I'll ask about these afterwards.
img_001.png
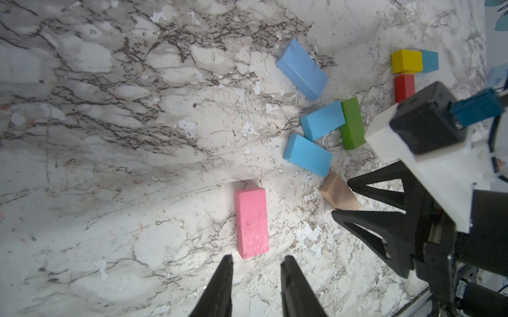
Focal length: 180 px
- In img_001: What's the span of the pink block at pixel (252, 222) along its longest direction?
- about 6.2 cm
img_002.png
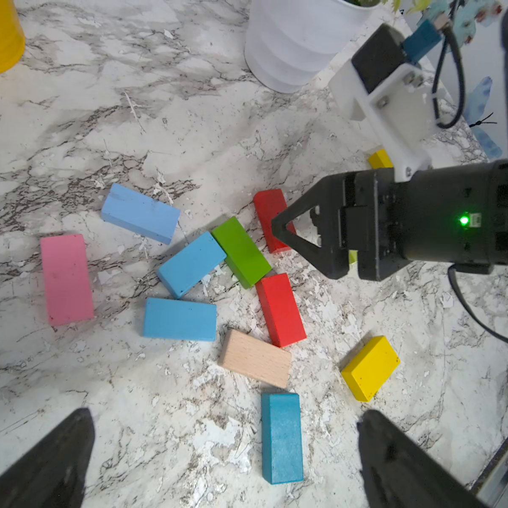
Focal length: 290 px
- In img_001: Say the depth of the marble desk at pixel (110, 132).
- about 13.9 cm
